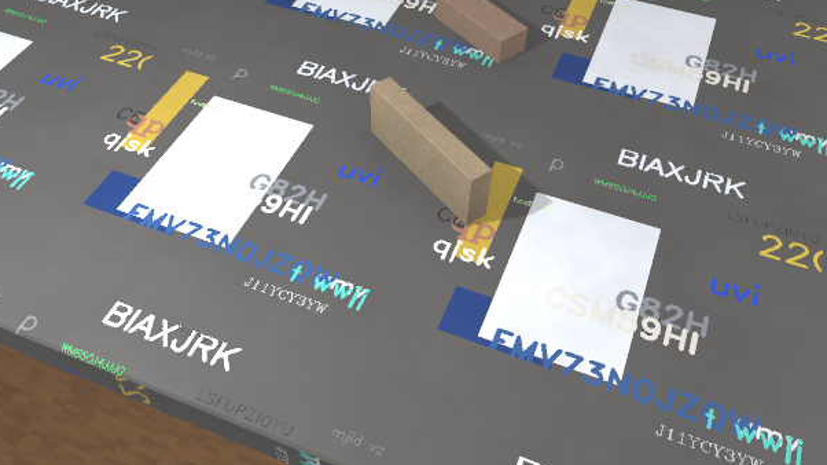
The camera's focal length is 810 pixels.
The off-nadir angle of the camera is 40°.
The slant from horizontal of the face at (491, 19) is 0°.
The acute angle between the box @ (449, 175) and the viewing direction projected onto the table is 38°.
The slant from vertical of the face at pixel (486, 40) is 1°.
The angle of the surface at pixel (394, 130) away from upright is 0°.
